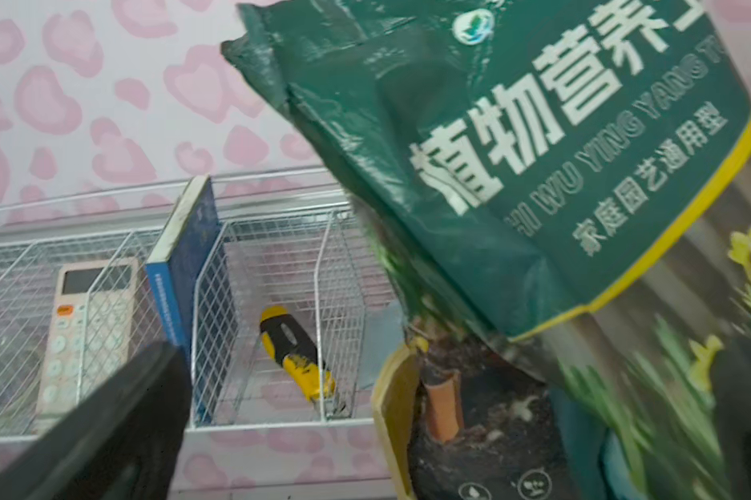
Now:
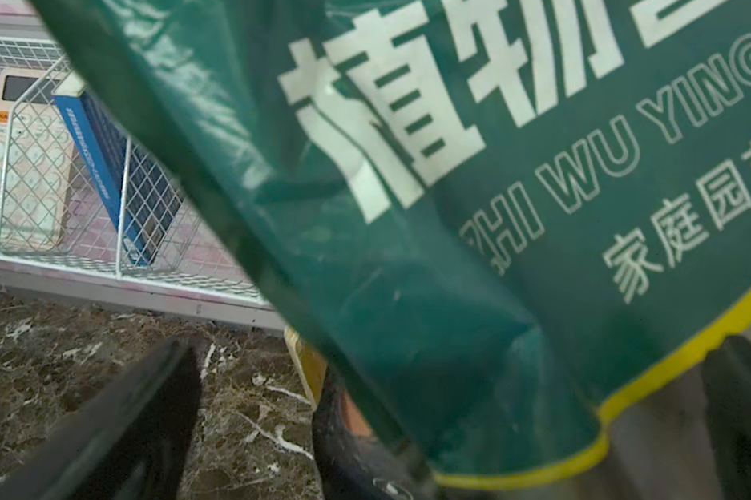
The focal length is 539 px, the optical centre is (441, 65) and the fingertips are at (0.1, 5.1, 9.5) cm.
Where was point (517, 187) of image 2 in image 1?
[522, 204]
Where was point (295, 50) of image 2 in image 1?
[412, 148]
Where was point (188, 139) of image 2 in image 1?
[376, 191]
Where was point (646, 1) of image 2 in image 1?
[569, 102]
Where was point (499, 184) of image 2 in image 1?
[514, 203]
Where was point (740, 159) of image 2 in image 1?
[634, 175]
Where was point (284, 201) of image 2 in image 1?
[423, 210]
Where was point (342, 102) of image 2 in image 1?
[435, 168]
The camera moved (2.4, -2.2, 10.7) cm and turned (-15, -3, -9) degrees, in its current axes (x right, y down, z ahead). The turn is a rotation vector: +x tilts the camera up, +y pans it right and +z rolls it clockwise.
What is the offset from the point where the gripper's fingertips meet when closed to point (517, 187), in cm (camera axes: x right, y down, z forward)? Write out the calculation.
Match in image 1: (522, 204)
Lens distortion: small
Corrected for the turn = (522, 204) rotated by (15, 3, 9) degrees = (537, 74)
Disparity in y = 74 - 187 = -113 px
Pixels from centre = 74 - 65 = 9 px
Depth = (focal length * move down - pixels from centre * move ahead) / disparity = (539 * (-2.2) - 9 * 10.7) / (-113) = (-1185.8 - 96.3) / (-113) = -1282.1 / (-113) = 11.3 cm
Right of the camera ~ 1.6 cm
Down from the camera ~ 2.4 cm
From the fingertips = (right, down, depth) - fingertips = (1.6, 2.4, 11.3) - (0.1, 5.1, 9.5) = (1.5, -2.7, 1.8) cm
Between the fingers? no
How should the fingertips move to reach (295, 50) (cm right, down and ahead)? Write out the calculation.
Match in image 1: (412, 148)
Lens distortion: small
Corrected for the turn = (412, 148) rotated by (15, 3, 9) degrees = (439, 3)
Disparity in x = 439 - 295 = 144 px
Pixels from centre = 439 - 441 = -2 px
Depth = (focal length * move right - pixels from centre * move ahead) / disparity = (539 * 2.4 - (-2) * 10.7) / 144 = (1293.6 - (-21.4)) / 144 = 1315 / 144 = 9.1 cm
Right of the camera = (x - centre x) * depth / focal length = (295 - 441) * 9.1 / 539 = -2.5 cm
Down from the camera = (y - centre y) * depth / focal length = (50 - 65) * 9.1 / 539 = -0.3 cm
From the fingertips = (right, down, depth) - fingertips = (-2.5, -0.3, 9.1) - (0.1, 5.1, 9.5) = (-2.6, -5.4, -0.4) cm
Between the fingers? no
